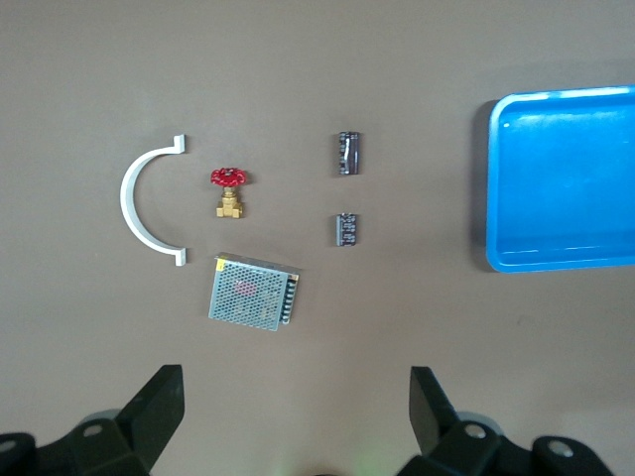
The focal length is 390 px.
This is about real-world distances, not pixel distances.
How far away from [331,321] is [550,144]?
43.9cm

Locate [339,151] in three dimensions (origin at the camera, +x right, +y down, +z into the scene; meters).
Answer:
(0.028, -0.135, 0.571)

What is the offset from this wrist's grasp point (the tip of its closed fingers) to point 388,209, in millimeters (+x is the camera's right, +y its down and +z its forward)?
(117, -113, 440)

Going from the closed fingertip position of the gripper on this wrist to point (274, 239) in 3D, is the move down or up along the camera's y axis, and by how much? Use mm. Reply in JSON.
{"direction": "up", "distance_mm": 67}

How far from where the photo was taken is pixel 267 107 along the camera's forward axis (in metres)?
0.572

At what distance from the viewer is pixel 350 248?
61.8cm

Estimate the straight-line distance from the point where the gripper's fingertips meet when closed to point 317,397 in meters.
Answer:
0.552

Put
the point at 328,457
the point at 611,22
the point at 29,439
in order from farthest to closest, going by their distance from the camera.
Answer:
the point at 328,457
the point at 611,22
the point at 29,439

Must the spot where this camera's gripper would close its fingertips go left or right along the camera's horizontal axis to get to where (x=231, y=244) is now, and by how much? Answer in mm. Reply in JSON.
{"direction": "left", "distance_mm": 132}

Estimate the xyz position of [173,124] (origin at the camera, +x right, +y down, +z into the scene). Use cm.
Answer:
(-22.2, -17.8, 57.7)

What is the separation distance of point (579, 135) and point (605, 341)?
13.90 inches

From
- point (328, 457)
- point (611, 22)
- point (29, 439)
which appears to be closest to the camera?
point (29, 439)

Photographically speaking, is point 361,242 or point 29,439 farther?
point 361,242

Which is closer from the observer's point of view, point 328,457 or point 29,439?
point 29,439

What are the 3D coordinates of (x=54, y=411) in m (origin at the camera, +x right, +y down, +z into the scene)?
(-0.476, 0.302, 0.681)

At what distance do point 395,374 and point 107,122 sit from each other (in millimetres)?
616

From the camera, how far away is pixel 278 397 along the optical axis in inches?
26.55

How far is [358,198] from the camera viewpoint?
1.971 feet

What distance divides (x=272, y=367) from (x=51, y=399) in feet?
1.313

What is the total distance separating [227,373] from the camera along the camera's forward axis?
0.665 meters

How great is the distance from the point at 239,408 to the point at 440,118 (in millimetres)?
588

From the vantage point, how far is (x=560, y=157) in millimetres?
584

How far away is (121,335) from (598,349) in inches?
32.16

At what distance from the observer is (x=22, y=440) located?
9.9 cm

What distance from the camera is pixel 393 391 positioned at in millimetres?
672

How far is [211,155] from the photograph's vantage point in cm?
58.7

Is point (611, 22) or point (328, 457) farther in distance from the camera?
point (328, 457)
